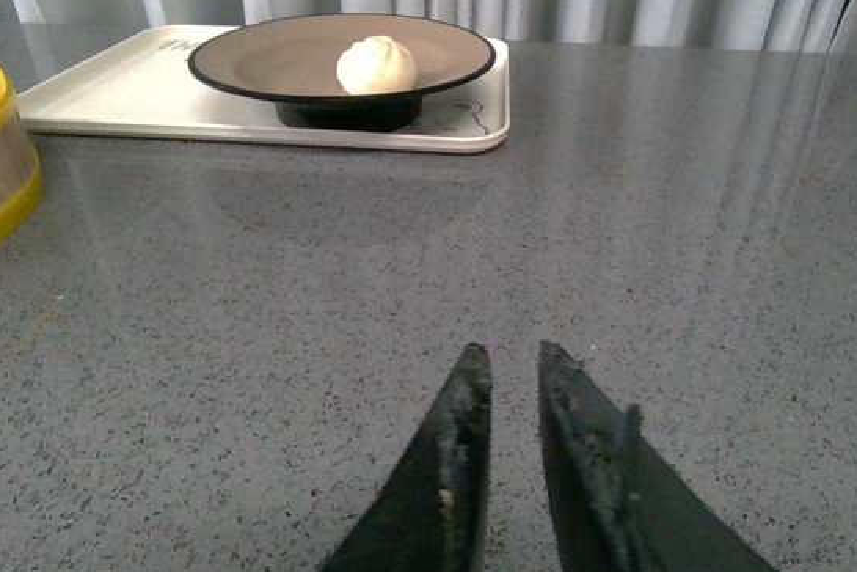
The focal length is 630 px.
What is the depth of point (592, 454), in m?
0.072
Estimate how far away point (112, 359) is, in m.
0.257
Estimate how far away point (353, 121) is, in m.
0.458
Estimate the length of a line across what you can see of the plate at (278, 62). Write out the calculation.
True size ~ 19.8 cm
Edge pixels: (192, 72), (485, 72)
Size in pixels = 485 - 192 = 293 px
